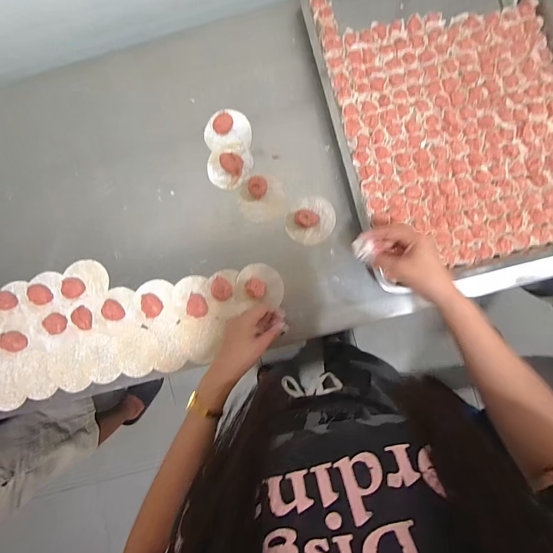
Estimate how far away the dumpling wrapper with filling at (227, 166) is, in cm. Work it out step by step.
Endpoints: (206, 167), (253, 167)
Real span ~ 8.1 cm
Apparent span = 253 - 206 = 47 px
Focal length ~ 320 px
Depth = focal length * real span / apparent span = 320 * 8.1 / 47 = 55.1 cm
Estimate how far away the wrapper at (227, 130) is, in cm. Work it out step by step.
Endpoints: (204, 130), (252, 130)
Real span ~ 8.6 cm
Apparent span = 252 - 204 = 48 px
Depth = focal length * real span / apparent span = 320 * 8.6 / 48 = 57.3 cm
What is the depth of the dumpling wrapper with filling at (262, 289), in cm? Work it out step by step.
Endpoints: (235, 287), (284, 287)
Real span ~ 8.4 cm
Apparent span = 284 - 235 = 49 px
Depth = focal length * real span / apparent span = 320 * 8.4 / 49 = 54.9 cm
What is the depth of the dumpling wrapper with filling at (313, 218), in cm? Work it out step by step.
Endpoints: (285, 221), (336, 221)
Real span ~ 8.7 cm
Apparent span = 336 - 285 = 51 px
Depth = focal length * real span / apparent span = 320 * 8.7 / 51 = 54.6 cm
